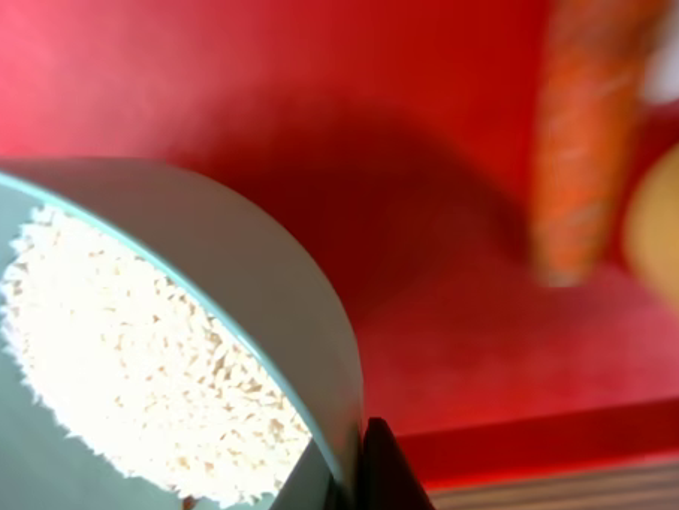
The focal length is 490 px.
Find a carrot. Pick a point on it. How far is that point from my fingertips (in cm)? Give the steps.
Where the fingertips would meet: pixel (353, 442), depth ~ 9.5 cm
Carrot: pixel (601, 32), depth ~ 10.8 cm
Ahead = object depth - fingertip depth = 10.8 - 9.5 = 1.3 cm
Right of the fingertips ~ 5.6 cm
Down from the fingertips ~ -8.7 cm
Straight-line distance = sqrt(ahead**2 + right**2 + down**2) = sqrt(1.3**2 + 5.6**2 + (-8.7)**2) = 10.4 cm
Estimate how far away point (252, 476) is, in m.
0.128
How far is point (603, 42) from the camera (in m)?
0.109
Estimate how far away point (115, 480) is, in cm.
13.2
